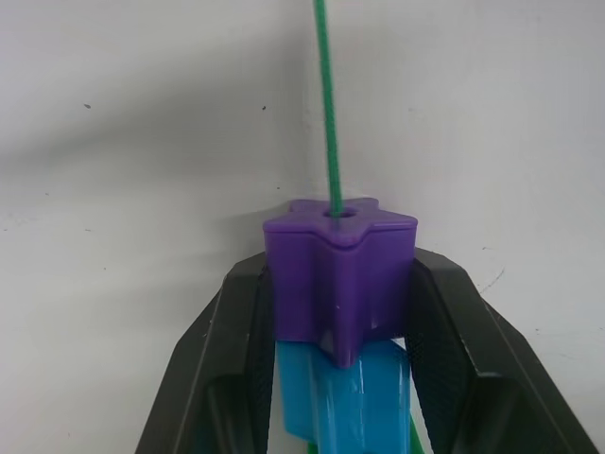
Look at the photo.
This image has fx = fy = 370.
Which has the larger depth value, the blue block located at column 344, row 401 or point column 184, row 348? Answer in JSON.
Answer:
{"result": "blue block located at column 344, row 401"}
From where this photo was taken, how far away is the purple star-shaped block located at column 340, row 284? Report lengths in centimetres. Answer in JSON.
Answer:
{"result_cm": 7.4}
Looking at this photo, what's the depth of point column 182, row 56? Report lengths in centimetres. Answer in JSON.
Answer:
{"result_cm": 9.7}
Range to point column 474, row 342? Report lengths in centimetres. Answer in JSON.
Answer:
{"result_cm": 6.0}
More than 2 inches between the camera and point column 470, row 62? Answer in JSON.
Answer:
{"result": true}
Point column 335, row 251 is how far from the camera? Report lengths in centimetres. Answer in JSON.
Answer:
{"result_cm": 7.3}
